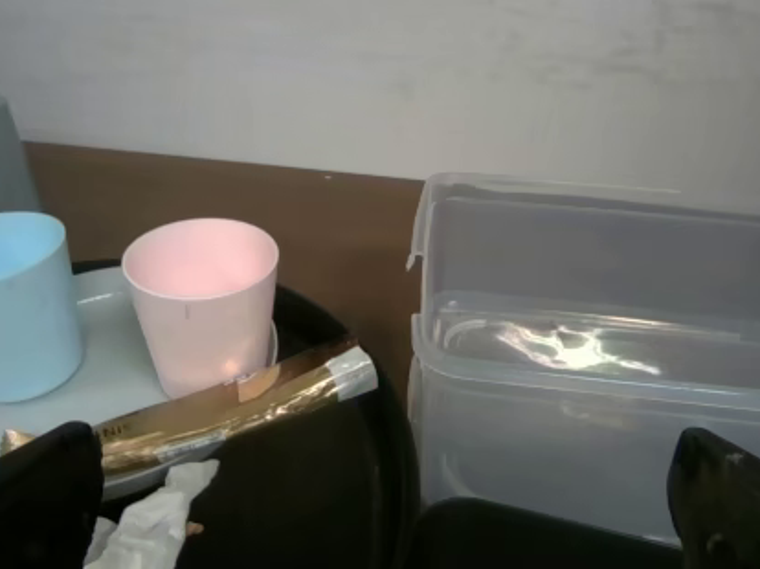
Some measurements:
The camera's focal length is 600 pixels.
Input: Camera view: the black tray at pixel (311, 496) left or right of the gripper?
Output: Left.
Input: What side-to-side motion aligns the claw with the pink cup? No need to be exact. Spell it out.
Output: Left ten centimetres.
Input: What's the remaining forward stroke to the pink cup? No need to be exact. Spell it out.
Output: Twenty-two centimetres.
